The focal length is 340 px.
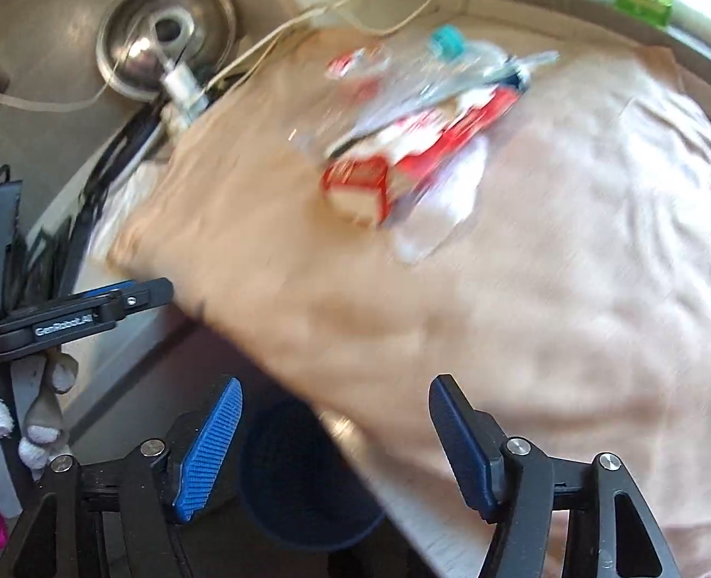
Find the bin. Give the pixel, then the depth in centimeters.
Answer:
(303, 486), 54.9 centimeters

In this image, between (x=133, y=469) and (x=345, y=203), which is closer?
(x=133, y=469)

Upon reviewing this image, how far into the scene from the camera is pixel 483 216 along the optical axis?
19.8 cm

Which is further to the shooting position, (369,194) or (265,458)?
(265,458)

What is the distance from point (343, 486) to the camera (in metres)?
0.540

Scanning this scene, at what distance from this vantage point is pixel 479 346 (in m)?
0.161

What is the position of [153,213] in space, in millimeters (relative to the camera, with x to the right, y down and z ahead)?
(-240, -92, 342)

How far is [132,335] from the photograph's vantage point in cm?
28.4

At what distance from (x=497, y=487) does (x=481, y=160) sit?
222 millimetres

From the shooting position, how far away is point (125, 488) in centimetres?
5.2

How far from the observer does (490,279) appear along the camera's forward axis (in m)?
0.176

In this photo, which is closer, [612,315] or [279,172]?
[612,315]

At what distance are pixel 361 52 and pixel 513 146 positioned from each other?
8.71 inches

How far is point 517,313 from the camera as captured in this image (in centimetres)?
16.2

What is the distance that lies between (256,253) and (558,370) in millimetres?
223

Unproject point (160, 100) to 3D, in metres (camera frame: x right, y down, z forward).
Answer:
(-0.350, -0.348, 0.469)

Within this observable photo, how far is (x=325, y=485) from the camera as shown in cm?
55.0

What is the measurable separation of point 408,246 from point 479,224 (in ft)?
0.155
